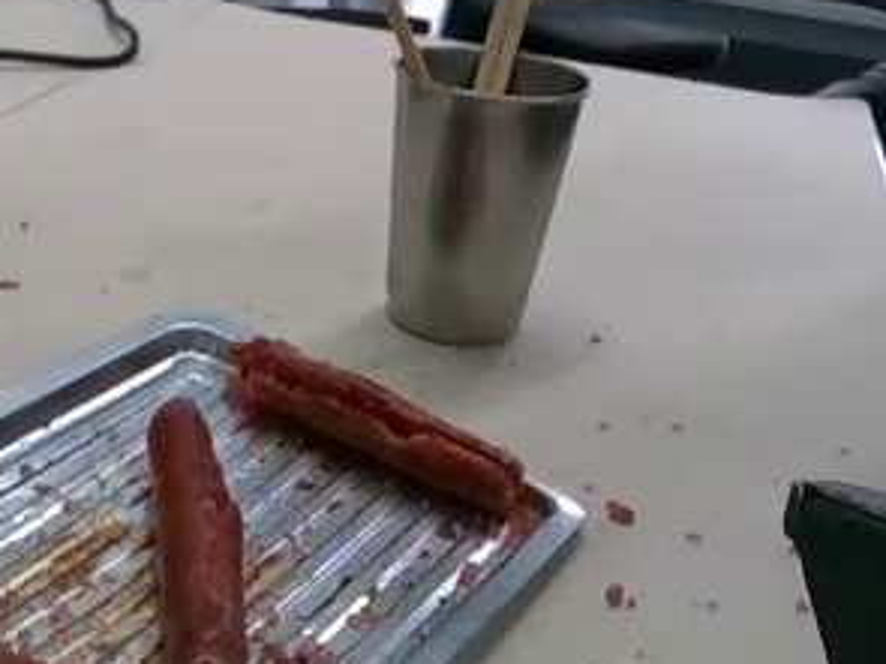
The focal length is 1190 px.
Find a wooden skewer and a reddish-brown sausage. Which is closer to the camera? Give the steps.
Wooden skewer: at (415, 55), depth ≈ 39.1 cm
Reddish-brown sausage: at (202, 530), depth ≈ 26.4 cm
Compare the depths: 26.4 < 39.1
Closer to the camera: reddish-brown sausage
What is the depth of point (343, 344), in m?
0.393
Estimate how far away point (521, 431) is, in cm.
34.9
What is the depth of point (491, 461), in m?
0.304
